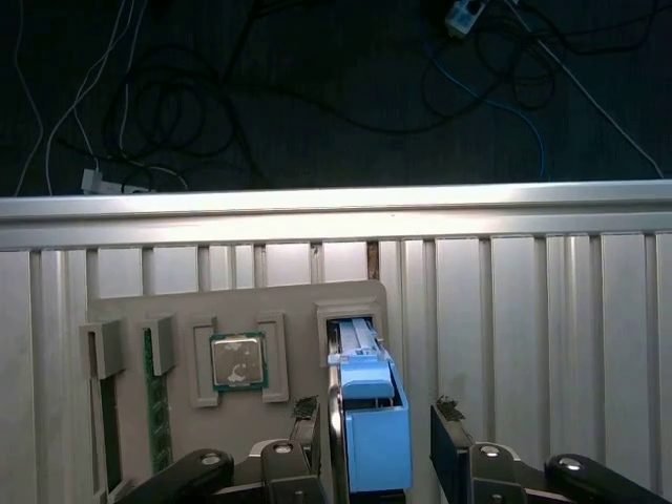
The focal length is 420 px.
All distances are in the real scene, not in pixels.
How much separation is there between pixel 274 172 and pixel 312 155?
10.9 centimetres

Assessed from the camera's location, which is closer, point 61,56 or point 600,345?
point 600,345

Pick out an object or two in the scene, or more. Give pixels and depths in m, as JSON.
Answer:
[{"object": "processor", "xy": [238, 363], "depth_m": 0.272}, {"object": "grey fixture tray", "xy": [240, 305], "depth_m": 0.283}, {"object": "green memory stick", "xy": [159, 410], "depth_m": 0.269}, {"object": "ribbed metal table", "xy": [525, 315], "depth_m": 0.293}]

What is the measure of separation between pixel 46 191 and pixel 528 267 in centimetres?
123.5

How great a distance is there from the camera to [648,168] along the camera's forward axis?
43.58 inches

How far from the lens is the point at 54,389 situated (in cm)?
28.8

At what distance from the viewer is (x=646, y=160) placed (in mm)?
1107

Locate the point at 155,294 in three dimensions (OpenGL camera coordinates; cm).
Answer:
(-12.6, -2.6, -29.0)

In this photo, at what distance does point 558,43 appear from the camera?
1101 millimetres

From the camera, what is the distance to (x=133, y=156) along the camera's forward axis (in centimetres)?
110.0

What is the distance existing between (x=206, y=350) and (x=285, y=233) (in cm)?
9.5

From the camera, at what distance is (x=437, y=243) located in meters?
0.292

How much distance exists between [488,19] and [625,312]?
3.512ft

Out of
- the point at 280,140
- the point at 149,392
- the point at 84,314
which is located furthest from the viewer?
the point at 280,140

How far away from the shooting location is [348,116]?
3.586 feet

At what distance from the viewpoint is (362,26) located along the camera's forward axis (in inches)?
42.95

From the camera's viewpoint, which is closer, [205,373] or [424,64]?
[205,373]

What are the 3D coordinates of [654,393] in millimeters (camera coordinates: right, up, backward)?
(227, -97, -292)
